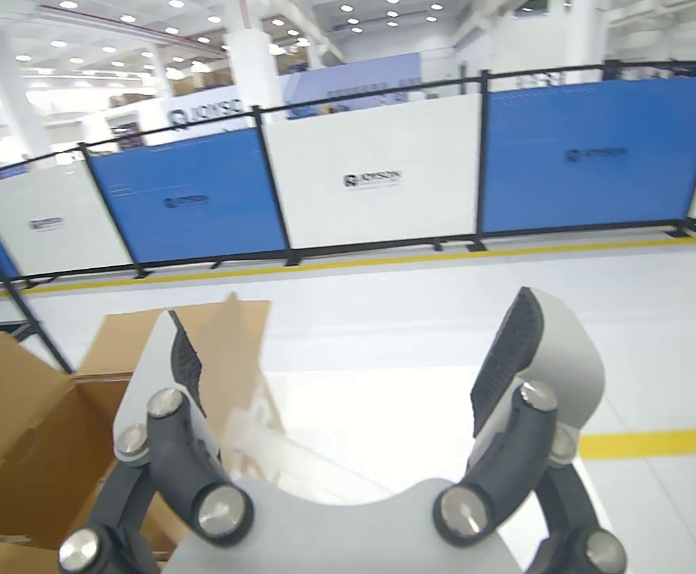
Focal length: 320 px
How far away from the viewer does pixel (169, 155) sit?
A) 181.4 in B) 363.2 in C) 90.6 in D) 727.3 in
C
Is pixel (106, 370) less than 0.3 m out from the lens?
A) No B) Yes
A
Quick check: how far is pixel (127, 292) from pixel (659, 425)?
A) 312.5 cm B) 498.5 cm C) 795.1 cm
A
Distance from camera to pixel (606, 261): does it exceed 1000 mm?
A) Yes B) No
A
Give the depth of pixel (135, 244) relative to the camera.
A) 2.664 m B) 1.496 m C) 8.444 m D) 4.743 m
A
